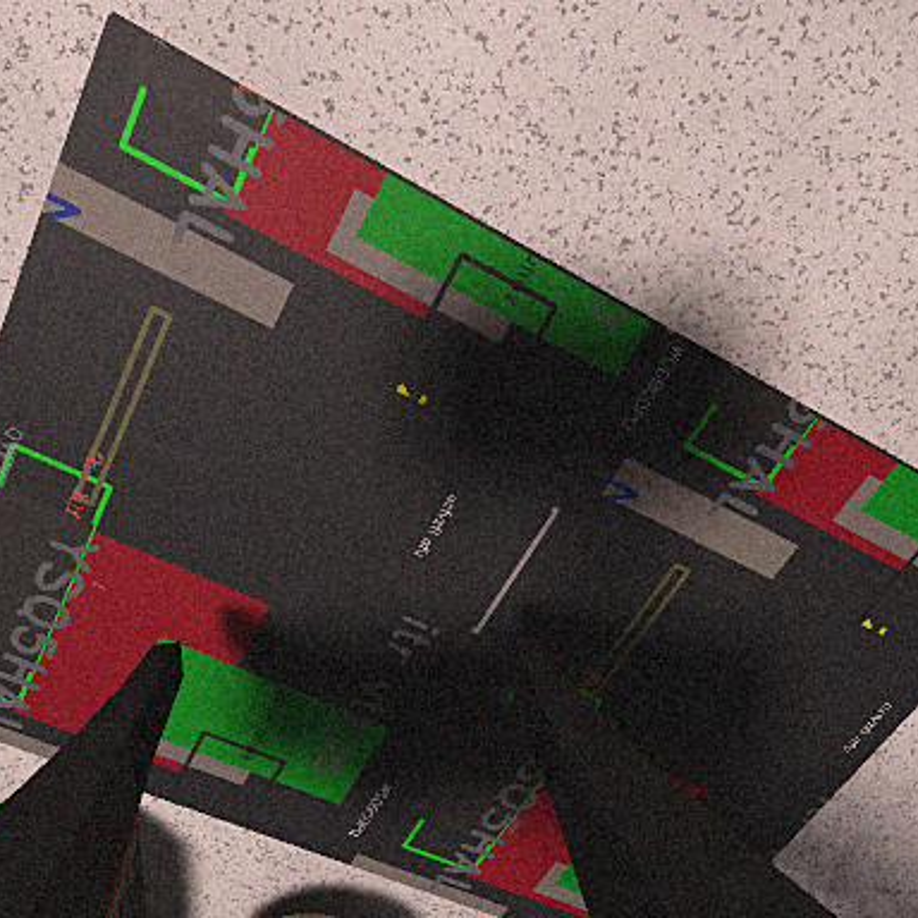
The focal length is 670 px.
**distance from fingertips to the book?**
3.4 cm.

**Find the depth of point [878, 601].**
16.5 cm.

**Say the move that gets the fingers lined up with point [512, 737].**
Right: 4.3 cm, down: 4.3 cm.

